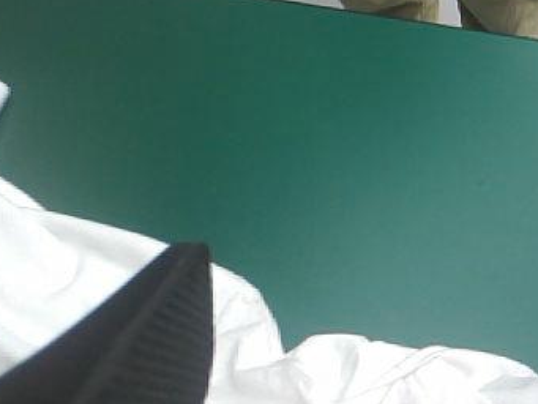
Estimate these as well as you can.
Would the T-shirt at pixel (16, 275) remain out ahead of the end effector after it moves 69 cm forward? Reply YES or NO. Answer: NO.
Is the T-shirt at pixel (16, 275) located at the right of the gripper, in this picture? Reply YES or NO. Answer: NO.
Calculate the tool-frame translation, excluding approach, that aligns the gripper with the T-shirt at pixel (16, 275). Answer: Left 21.5 cm and down 19.0 cm.
